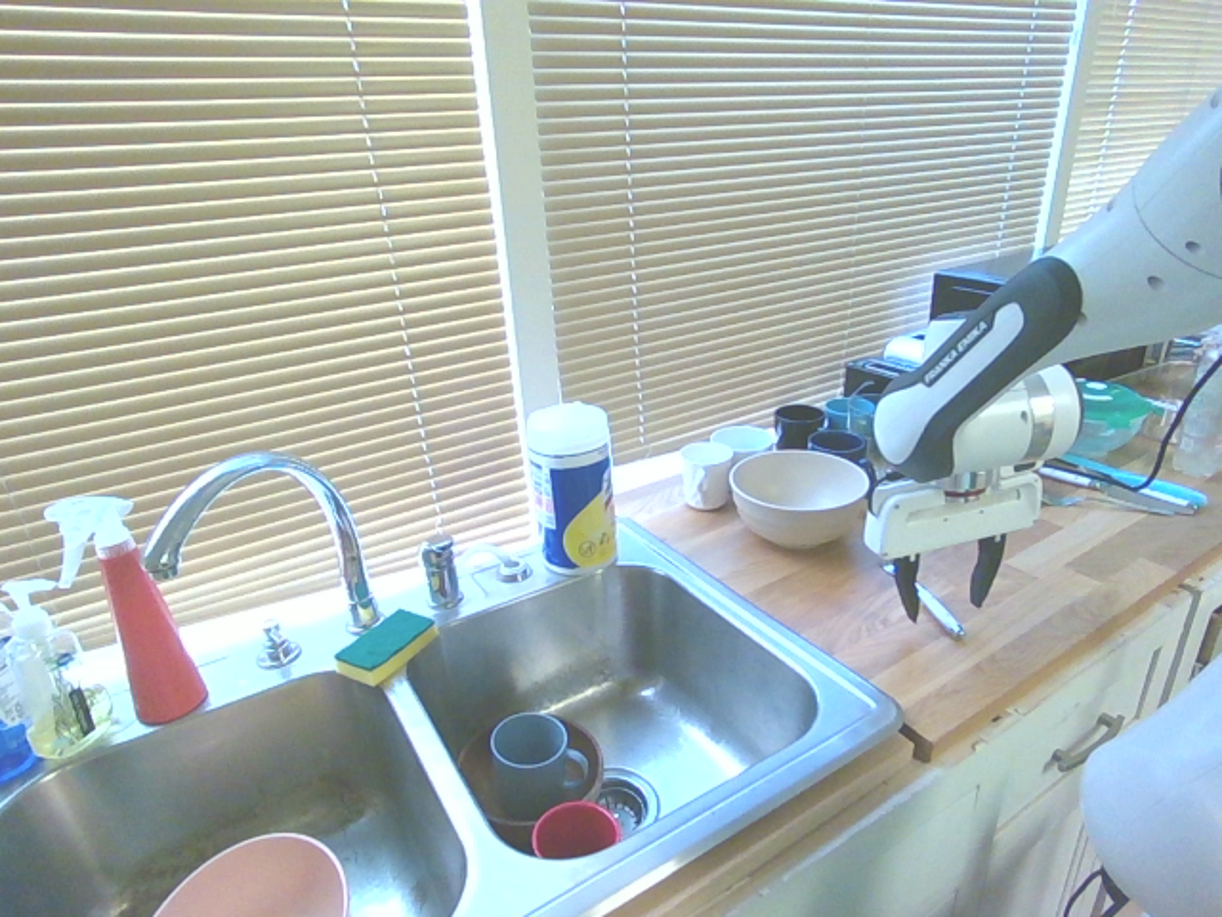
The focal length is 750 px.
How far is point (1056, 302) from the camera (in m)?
0.50
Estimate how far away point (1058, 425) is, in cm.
64.6
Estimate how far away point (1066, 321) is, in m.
0.50
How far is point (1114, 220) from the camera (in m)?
0.48
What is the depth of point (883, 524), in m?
0.79
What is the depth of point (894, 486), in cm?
79.2
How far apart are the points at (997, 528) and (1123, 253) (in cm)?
42.1
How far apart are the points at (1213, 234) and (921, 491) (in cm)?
40.0
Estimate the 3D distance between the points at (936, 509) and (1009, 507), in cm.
8.8
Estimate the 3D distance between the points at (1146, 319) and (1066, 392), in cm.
18.0
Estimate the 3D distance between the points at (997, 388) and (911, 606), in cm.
36.0
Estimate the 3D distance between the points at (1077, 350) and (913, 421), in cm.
14.6
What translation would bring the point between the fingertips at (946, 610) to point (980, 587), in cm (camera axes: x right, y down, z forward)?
3.6, -2.8, -0.7
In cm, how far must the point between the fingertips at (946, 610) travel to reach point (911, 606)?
5.8
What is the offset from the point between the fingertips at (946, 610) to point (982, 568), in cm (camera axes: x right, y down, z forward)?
3.4, -5.1, -1.7
